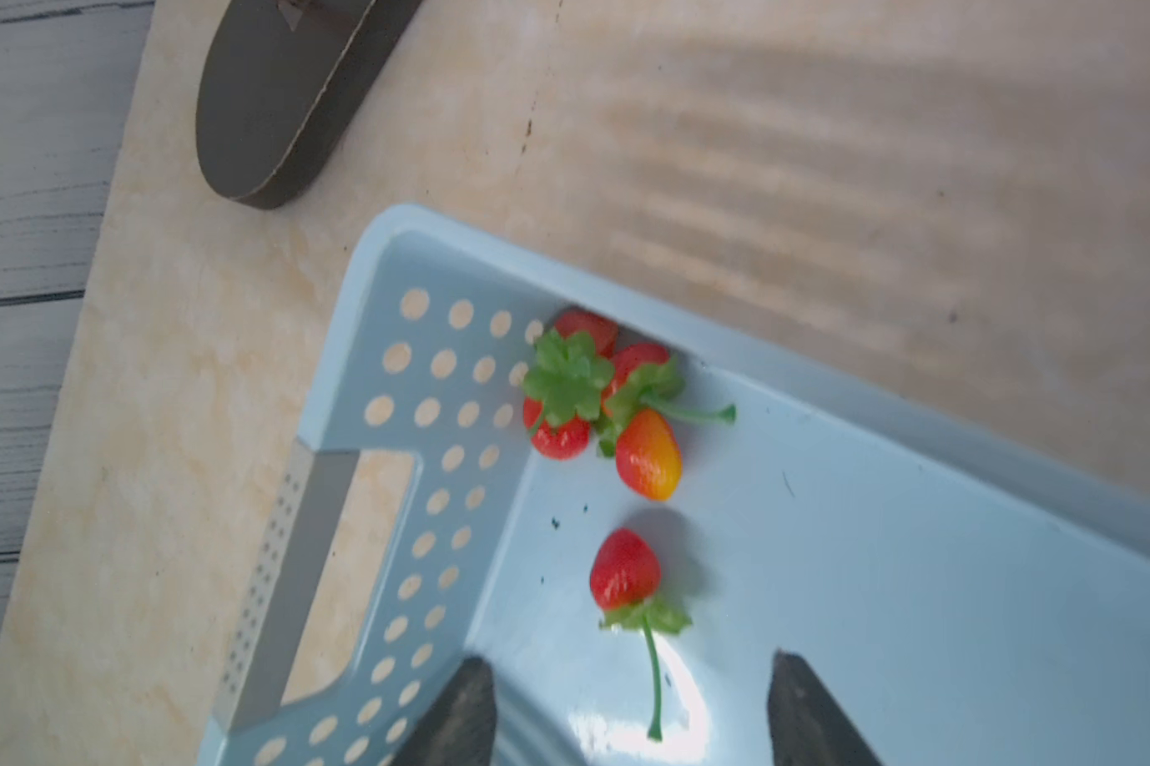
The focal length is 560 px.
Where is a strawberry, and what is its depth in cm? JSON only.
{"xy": [563, 440], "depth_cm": 18.5}
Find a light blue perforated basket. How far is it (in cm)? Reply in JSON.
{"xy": [1064, 656], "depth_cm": 12.8}
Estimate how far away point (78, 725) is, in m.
0.378
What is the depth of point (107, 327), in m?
0.409
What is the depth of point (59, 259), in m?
0.443
